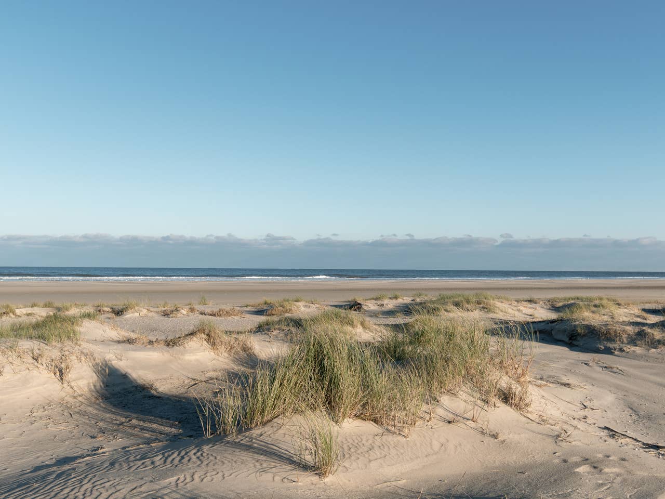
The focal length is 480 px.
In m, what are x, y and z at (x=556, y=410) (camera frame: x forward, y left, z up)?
(5.91, -2.74, -1.97)

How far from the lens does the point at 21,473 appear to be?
3902mm

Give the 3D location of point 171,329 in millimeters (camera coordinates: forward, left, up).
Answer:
(13499, 4567, -2265)

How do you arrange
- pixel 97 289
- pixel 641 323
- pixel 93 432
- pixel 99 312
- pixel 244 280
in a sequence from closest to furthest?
1. pixel 93 432
2. pixel 641 323
3. pixel 99 312
4. pixel 97 289
5. pixel 244 280

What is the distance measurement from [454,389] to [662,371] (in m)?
4.96

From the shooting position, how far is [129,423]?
558cm

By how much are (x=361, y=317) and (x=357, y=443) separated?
9.35 meters

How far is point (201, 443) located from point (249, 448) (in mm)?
543

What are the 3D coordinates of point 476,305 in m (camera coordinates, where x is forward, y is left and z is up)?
(17.99, -5.37, -2.11)

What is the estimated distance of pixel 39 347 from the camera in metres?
7.49

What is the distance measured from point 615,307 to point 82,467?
1859 cm

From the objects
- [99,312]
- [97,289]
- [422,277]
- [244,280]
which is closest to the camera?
[99,312]

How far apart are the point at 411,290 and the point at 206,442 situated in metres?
33.0

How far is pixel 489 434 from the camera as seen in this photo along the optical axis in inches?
192

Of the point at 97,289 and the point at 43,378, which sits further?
the point at 97,289

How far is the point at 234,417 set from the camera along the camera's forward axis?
16.0 feet

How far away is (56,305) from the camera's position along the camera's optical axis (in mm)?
19970

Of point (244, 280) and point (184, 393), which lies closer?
point (184, 393)

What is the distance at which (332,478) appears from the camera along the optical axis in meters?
3.66

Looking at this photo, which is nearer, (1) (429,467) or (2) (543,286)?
(1) (429,467)

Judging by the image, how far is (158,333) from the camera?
1275 centimetres

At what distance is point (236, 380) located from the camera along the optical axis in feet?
20.5

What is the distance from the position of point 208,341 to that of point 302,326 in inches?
134
